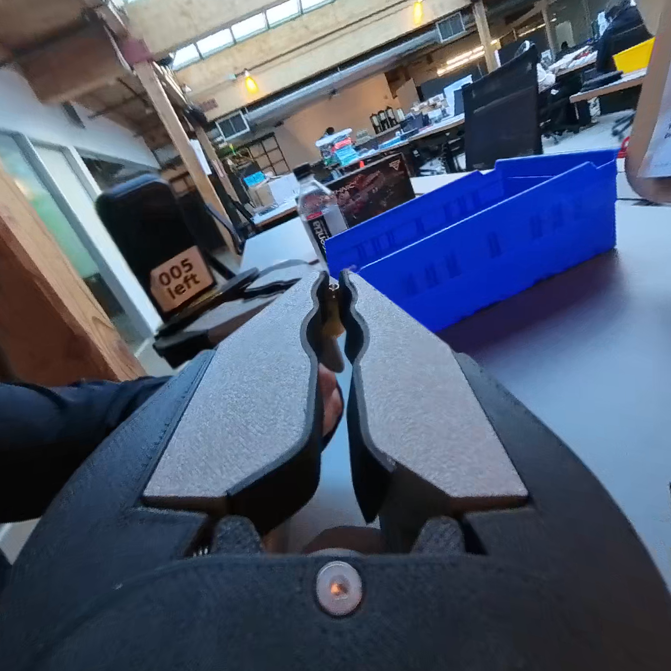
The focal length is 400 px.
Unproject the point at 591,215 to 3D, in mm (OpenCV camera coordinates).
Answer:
(259, -122, 395)

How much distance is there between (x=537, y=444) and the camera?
7.5 cm

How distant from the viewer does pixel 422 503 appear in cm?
6.7

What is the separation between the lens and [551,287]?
0.404 m

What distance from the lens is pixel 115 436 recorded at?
0.251ft

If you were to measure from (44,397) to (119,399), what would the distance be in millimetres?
65

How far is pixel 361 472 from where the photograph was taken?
7.9 centimetres

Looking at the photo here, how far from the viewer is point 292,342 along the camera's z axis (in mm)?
98

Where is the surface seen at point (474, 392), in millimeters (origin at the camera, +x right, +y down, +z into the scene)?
(30, 12, 86)

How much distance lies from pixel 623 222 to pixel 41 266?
1.100 m

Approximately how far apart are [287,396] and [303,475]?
1.7 centimetres

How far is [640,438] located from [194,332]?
24.8cm

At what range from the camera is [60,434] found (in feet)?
1.235

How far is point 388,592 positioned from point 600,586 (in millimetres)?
29

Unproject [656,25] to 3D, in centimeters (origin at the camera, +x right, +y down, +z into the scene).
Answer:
(136.6, -131.9, 161.6)

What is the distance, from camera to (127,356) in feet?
3.637

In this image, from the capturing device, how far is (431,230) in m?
0.571
